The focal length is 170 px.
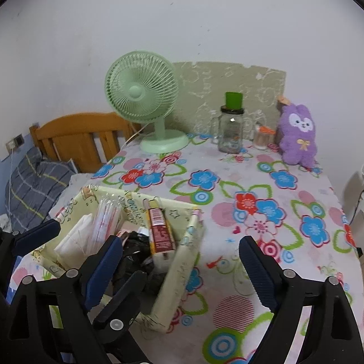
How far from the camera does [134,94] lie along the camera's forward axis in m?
0.391

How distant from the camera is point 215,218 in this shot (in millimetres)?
319

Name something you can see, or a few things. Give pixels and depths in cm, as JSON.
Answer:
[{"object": "pale yellow fabric bin", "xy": [182, 269], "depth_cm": 15.4}]

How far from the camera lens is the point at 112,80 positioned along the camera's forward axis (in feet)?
1.274

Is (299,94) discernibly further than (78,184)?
No

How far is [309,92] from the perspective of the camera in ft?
1.385

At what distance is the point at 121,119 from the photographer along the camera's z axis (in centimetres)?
66.9

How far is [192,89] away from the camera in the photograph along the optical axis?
22.15 inches

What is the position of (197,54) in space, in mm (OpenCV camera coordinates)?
(55, -443, 476)

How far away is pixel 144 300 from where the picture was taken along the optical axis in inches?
7.42

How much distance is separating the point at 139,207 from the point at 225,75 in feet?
1.715

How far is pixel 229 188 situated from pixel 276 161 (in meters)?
0.221

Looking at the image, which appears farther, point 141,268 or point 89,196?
point 89,196

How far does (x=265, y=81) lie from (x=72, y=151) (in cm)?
102.8

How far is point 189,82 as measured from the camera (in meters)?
0.547

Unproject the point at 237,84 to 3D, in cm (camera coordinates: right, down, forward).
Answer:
(19.2, -33.9, 50.6)

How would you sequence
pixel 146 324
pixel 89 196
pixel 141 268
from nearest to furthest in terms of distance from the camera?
pixel 146 324
pixel 141 268
pixel 89 196

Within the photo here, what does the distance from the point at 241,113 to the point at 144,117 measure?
27.1cm
